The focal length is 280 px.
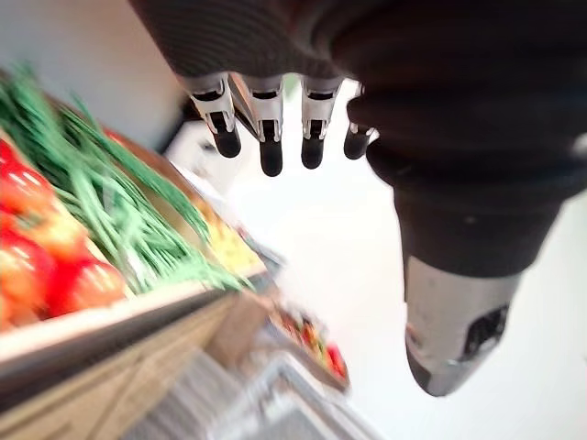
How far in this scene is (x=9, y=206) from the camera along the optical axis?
8.35 inches

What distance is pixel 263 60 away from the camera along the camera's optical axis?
78 mm

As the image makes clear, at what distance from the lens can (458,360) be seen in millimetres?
85

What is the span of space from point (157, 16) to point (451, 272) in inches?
3.65

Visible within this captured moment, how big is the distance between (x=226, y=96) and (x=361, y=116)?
0.300 ft

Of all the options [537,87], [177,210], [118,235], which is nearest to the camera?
[537,87]

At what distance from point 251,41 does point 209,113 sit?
75 millimetres

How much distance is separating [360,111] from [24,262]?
224 mm

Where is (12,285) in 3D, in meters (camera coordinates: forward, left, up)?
(0.162, 0.172, -0.034)

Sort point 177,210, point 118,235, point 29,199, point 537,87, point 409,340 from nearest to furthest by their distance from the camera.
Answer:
point 537,87 → point 409,340 → point 29,199 → point 118,235 → point 177,210

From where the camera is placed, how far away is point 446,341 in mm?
81

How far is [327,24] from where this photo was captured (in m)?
0.052

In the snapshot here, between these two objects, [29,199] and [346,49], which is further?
[29,199]

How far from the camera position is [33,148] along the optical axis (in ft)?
1.091

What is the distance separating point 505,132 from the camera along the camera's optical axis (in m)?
0.044

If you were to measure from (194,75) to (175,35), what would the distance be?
1.9 cm

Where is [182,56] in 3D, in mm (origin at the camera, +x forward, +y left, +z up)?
(81, 35, 50)

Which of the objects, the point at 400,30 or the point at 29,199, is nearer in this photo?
the point at 400,30

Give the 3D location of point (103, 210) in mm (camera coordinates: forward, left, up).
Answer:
(321, 230, 20)

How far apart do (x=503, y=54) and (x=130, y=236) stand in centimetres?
37.1

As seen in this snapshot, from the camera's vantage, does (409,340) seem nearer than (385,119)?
No

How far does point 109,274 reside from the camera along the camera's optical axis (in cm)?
22.0

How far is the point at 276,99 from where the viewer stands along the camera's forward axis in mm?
138
